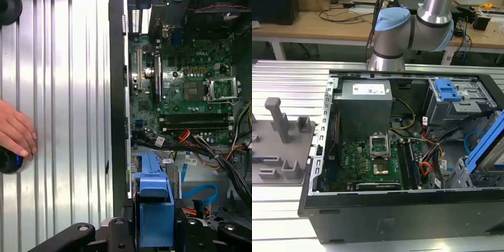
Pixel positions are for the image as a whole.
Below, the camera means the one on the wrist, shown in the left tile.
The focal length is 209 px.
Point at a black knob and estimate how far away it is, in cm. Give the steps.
Position in the image: (4, 160)
Opposite edges: (0, 172), (10, 151)
Apparent size = sqrt((10 - 0)^2 + (172 - 151)^2) = 23 px
Physical size ≈ 4.7 cm
Depth = focal length * physical size / apparent size = 209 * 4.7 / 23 = 42.7 cm
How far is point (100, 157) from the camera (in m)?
0.468
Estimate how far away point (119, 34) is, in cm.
29.8
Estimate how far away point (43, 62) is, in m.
0.470
